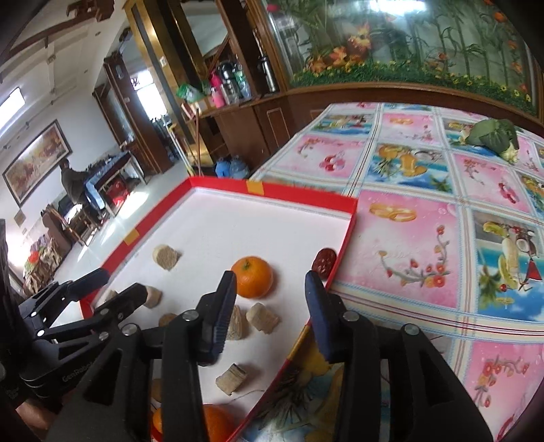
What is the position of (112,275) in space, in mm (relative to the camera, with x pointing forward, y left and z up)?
(229, 223, -72)

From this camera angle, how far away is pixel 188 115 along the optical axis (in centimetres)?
164.3

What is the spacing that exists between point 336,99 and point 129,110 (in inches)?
128.10

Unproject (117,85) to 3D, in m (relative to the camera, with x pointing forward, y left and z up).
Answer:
(2.119, 2.463, 2.251)

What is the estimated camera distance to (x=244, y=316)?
0.158 metres

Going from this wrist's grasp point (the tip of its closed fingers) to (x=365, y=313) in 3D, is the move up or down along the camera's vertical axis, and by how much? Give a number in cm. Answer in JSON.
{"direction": "down", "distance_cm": 3.1}

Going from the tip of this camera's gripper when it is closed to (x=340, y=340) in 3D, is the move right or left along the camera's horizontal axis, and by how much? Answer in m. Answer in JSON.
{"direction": "right", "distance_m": 0.026}

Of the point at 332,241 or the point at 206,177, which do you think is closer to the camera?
the point at 332,241

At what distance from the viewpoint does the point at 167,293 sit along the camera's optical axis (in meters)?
0.193

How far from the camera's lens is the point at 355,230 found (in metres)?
0.199

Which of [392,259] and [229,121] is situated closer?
[392,259]

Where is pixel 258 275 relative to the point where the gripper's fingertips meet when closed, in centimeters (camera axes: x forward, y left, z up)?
(2.5, 0.9, -0.2)

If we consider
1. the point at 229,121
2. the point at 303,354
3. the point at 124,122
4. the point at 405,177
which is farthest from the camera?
the point at 124,122

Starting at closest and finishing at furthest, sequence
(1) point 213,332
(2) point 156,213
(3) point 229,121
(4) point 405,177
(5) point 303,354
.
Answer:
(1) point 213,332, (5) point 303,354, (4) point 405,177, (2) point 156,213, (3) point 229,121

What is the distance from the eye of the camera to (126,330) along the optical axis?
61 millimetres

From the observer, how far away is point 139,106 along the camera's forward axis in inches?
102.20

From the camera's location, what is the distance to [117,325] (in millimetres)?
104

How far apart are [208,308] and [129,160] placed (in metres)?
3.882

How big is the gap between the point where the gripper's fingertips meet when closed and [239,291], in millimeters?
41

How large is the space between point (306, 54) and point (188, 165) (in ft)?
5.646

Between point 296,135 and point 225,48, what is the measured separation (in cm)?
173.3

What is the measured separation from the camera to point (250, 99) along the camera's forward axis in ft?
4.392

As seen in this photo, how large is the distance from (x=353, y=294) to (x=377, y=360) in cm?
10.9

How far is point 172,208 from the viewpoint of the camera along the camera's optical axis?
0.996 feet

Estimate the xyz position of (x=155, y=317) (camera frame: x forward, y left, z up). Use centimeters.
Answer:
(17.3, 11.4, -9.4)

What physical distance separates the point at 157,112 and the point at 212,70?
2.395 metres

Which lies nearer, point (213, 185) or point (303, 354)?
point (303, 354)
